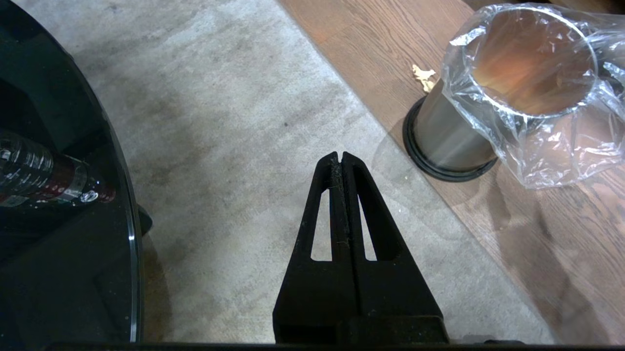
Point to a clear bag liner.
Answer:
[562,160]

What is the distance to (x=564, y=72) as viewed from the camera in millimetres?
501

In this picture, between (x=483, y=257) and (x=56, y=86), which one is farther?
(x=483, y=257)

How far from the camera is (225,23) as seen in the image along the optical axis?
0.87 meters

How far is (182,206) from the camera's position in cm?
72.3

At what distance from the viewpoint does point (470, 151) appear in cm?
63.0

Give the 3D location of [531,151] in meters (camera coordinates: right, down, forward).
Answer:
(0.315, -0.044, 0.457)

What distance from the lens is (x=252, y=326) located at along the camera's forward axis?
64.7cm

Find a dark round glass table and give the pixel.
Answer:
(59,171)

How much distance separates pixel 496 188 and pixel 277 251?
51.9 centimetres

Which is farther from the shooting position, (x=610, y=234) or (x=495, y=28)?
(x=610, y=234)

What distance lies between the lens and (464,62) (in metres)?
0.46

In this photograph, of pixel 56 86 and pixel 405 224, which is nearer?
pixel 56 86

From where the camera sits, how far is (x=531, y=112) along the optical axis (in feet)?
1.79

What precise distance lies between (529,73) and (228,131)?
2.092ft

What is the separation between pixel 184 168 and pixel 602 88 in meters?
0.78

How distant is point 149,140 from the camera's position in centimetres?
77.2

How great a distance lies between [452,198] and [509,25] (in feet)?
1.18

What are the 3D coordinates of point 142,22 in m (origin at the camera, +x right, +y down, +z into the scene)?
(-0.477, -0.445, 0.876)
